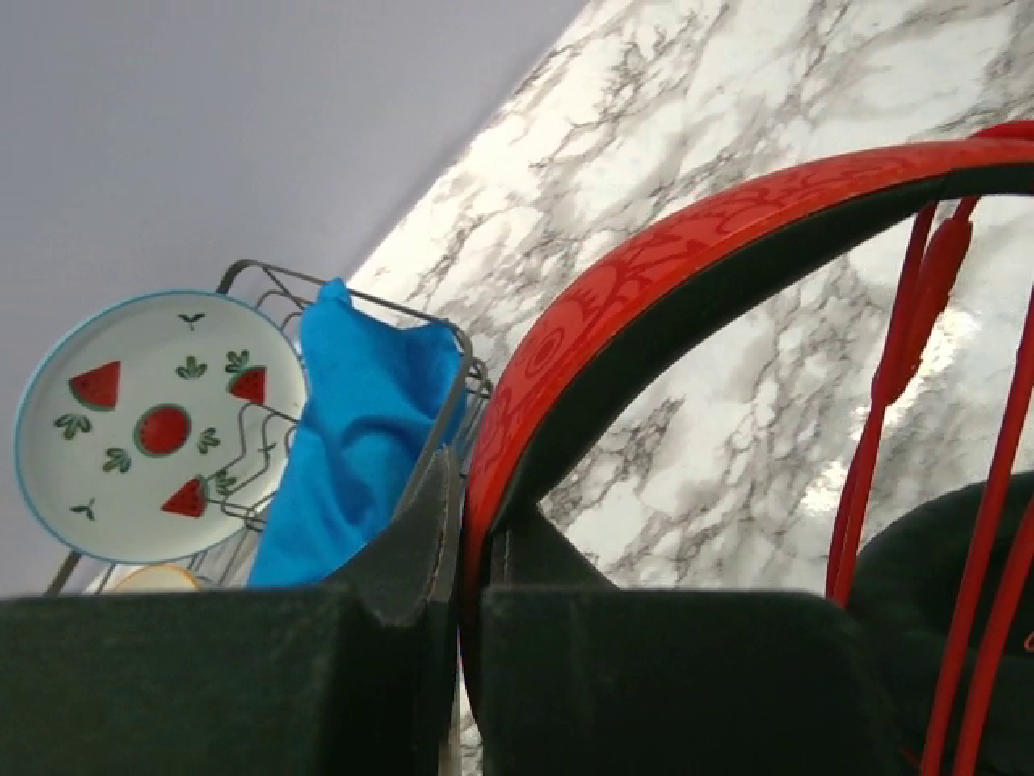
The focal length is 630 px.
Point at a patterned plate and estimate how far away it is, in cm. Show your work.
Position in the image: (131, 451)
Edges: (114, 561), (195, 291)
Apparent size = √((195 - 114)² + (561 - 291)²) = 282 px
Physical size ≈ 19.9 cm
Depth = focal length × physical size / apparent size = 630 × 19.9 / 282 = 44.5 cm
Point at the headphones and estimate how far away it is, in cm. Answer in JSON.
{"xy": [708, 262], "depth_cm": 9.1}
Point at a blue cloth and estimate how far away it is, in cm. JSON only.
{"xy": [382, 379], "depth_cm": 39.5}
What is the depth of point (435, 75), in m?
0.552
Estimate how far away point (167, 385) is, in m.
0.453
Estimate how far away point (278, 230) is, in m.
0.536
